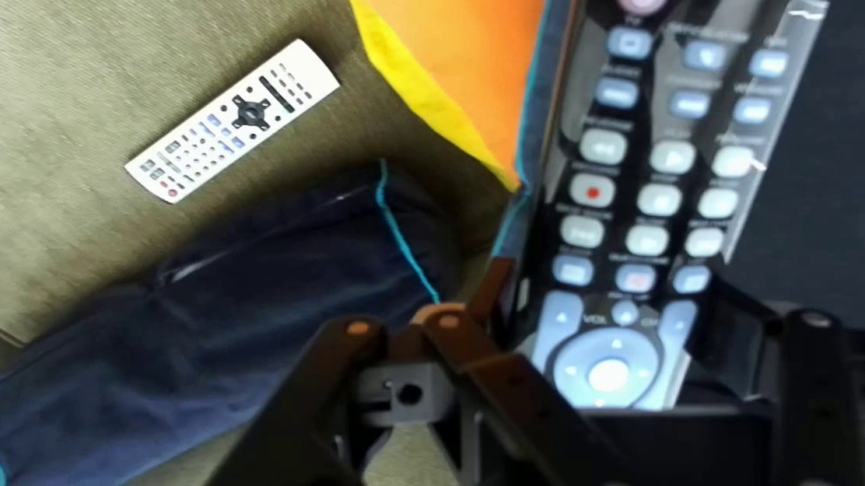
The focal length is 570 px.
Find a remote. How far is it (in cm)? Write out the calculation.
Position in the image: (290, 82)
Edge pixels: (145, 188), (321, 60)
Span in pixels = √((321 − 145)² + (188 − 60)²) = 218 px
True span ≈ 19.5 cm
Depth = focal length × true span / span in pixels = 570 × 19.5 / 218 = 51.0 cm
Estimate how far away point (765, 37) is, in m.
0.112
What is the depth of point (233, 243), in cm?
49.5
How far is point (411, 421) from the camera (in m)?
0.119
